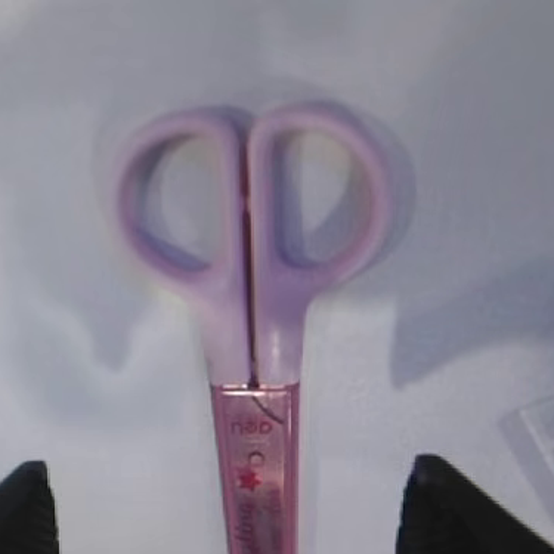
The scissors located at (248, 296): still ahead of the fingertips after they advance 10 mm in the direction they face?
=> Yes
